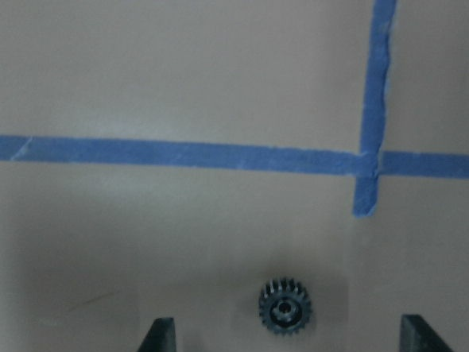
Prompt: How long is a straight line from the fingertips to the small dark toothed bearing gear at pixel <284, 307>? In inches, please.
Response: 0.4 in

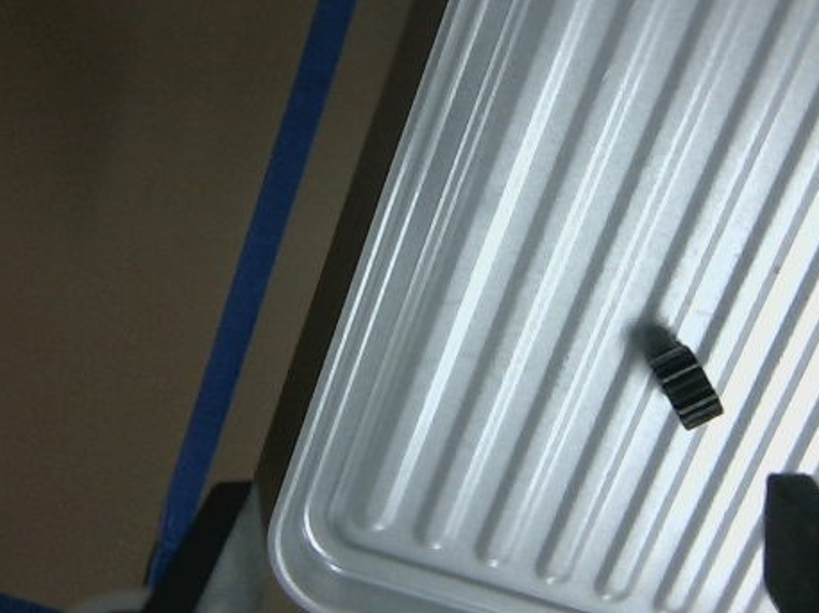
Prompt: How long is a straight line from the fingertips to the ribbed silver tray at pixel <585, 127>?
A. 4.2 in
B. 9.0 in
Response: A

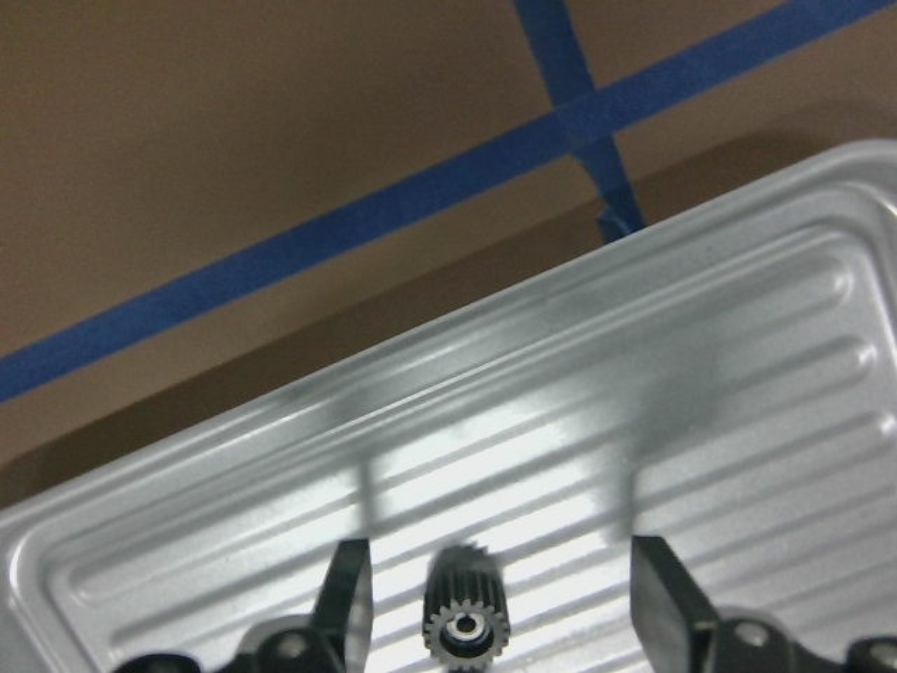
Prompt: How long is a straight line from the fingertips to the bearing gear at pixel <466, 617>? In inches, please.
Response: 0.6 in

